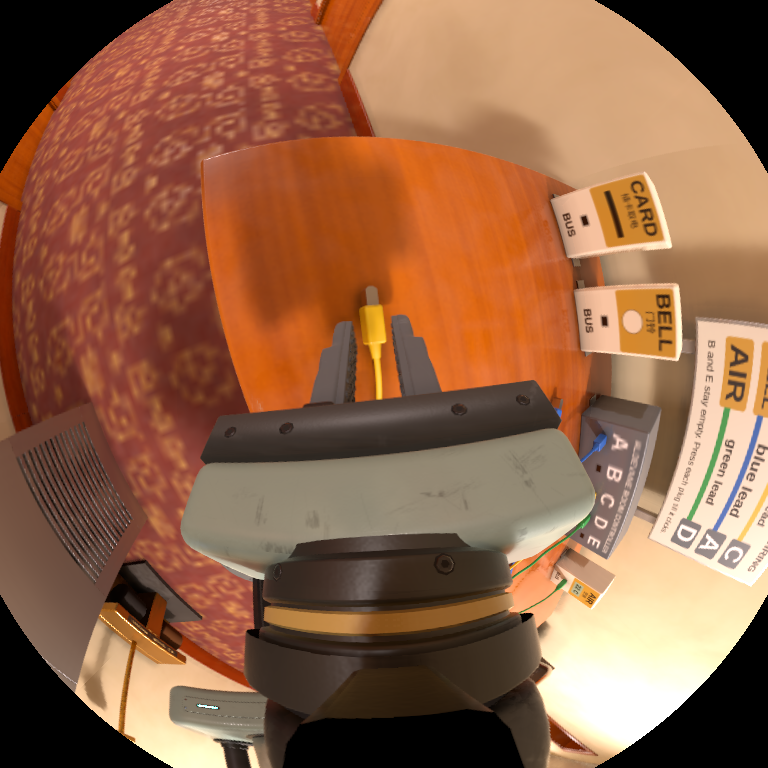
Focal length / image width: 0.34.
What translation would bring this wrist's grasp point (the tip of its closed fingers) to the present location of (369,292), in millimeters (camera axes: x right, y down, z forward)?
(-3, -28, 6)

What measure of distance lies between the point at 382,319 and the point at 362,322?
0.047 feet

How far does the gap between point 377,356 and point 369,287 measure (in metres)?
0.047

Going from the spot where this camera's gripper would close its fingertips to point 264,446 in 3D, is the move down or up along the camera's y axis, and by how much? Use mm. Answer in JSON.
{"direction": "down", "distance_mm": 50}

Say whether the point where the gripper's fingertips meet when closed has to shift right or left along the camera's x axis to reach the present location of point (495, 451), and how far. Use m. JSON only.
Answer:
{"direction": "right", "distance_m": 0.034}

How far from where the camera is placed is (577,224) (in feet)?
0.743

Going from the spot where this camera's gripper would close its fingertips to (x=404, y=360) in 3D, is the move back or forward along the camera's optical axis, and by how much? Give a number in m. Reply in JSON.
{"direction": "back", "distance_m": 0.044}

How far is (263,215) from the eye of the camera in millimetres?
143

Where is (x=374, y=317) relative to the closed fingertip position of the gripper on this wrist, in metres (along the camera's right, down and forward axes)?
(0.000, -0.011, 0.008)

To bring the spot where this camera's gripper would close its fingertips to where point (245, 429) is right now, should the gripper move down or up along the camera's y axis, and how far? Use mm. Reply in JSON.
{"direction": "down", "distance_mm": 46}

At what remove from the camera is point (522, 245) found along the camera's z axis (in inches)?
9.12

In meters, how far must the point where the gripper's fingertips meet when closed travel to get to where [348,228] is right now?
0.082

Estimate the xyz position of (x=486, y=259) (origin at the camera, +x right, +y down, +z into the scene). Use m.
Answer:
(0.096, -0.116, 0.215)

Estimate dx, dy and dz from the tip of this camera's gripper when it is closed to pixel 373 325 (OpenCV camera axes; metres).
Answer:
(0.000, -0.006, 0.008)

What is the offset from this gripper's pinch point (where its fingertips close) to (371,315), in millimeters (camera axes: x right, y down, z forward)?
(-2, -13, 7)

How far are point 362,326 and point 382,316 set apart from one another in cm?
1.6

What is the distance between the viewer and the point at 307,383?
0.173 metres

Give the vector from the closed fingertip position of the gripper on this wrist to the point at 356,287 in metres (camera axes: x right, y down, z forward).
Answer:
(-0.013, -0.036, 0.015)

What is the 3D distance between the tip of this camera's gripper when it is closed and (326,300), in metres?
0.042

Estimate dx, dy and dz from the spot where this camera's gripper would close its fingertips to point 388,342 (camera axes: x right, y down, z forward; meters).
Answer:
(0.010, 0.002, 0.030)
